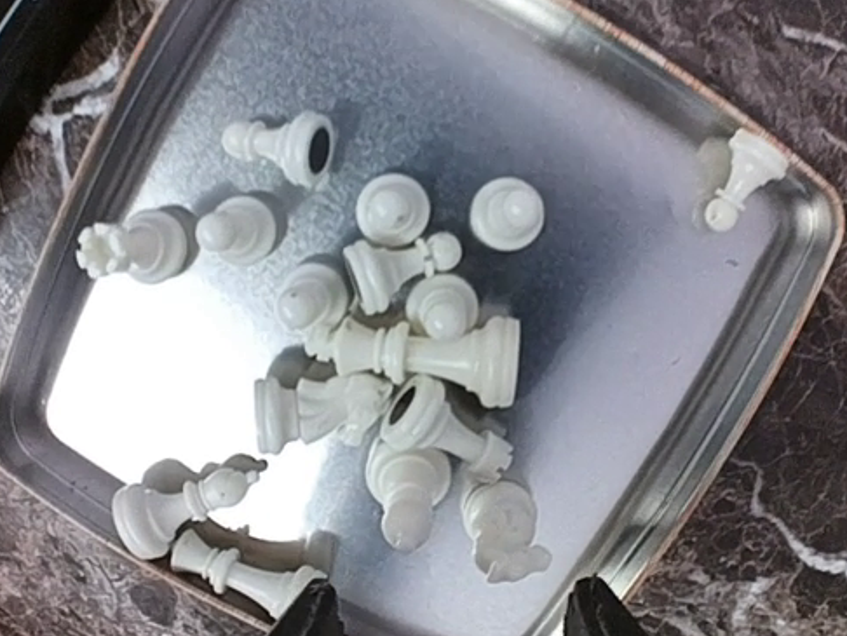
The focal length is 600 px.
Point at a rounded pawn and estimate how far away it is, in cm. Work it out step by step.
Pixel: (509, 211)
Edges: (471, 215), (544, 215)
Size in the image = 544 − 471 = 73 px
True size ≈ 1.6 cm
Depth = focal length × true size / size in the image = 600 × 1.6 / 73 = 13.2 cm
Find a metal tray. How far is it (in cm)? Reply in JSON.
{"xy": [459, 75], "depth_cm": 13.0}
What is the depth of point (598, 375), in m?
0.140
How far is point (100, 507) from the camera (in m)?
0.137
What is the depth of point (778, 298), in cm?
13.3
